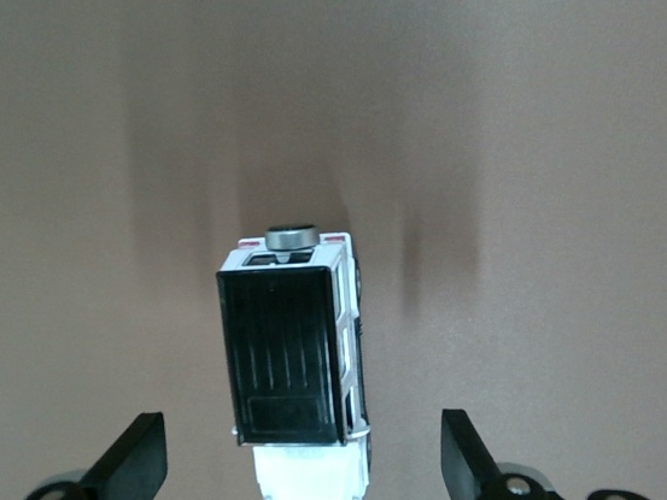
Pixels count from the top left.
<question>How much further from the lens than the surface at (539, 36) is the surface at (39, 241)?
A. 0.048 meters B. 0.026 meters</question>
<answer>A.</answer>
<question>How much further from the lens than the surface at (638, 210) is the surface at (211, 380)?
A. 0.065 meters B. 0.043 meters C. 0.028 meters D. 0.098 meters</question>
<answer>B.</answer>
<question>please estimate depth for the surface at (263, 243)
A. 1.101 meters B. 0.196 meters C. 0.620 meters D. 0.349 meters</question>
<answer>B.</answer>
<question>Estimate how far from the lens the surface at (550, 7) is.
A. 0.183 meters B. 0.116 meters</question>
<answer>A.</answer>
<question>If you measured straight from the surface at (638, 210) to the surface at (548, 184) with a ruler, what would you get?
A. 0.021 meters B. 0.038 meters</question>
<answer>B.</answer>
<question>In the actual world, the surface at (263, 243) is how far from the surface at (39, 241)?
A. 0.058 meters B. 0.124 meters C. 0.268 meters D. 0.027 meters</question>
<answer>B.</answer>
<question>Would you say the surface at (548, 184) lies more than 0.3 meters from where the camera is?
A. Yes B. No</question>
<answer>B.</answer>
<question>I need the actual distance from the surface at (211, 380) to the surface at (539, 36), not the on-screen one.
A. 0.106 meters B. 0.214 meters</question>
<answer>B.</answer>
